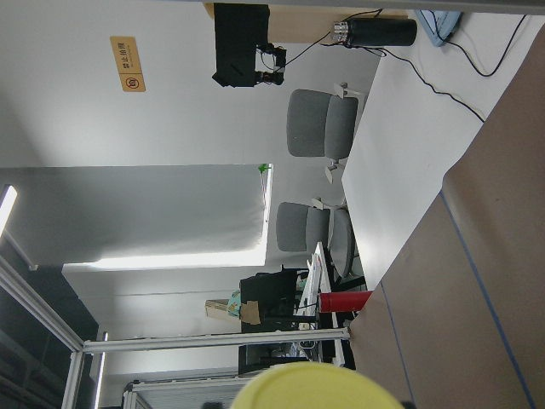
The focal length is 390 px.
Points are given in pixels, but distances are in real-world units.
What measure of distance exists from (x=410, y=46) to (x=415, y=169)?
348 mm

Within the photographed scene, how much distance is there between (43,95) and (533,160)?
10.023 feet

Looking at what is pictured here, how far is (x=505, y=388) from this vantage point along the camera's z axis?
601mm

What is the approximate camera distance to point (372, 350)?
116.8 cm

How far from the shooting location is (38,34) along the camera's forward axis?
242.6 cm

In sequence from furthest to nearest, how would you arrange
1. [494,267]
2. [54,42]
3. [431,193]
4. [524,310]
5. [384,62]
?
[54,42]
[384,62]
[431,193]
[494,267]
[524,310]

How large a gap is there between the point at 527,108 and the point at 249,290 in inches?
71.86

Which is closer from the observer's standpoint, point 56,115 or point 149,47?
point 149,47

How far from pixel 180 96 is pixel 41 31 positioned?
3.014ft

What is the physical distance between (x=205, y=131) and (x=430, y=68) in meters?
2.332

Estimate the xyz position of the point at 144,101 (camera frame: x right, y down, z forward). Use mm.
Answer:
(-940, -738, 2866)

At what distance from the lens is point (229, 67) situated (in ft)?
3.969

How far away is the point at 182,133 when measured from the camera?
3121 millimetres

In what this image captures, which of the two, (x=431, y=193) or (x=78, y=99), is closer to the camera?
(x=431, y=193)

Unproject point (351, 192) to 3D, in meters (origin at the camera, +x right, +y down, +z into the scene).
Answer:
(0.331, -0.044, 1.676)

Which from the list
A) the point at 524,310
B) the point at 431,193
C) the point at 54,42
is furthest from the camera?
the point at 54,42

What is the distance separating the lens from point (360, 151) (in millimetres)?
1539

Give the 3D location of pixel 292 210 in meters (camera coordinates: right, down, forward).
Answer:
(0.155, 0.056, 3.208)

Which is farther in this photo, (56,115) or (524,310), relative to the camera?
(56,115)

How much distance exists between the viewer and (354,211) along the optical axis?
1.642 metres

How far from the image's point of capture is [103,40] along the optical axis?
8.167 feet

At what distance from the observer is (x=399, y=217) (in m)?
1.199

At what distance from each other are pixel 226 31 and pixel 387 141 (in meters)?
0.604
